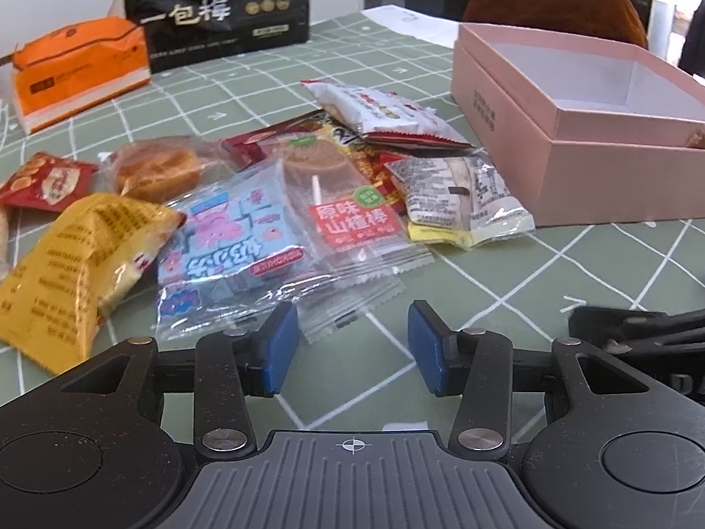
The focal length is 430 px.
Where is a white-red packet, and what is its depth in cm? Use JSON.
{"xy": [386, 111], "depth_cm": 26.5}
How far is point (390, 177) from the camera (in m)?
0.237
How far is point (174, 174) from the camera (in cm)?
23.3
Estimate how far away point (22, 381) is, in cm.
13.3
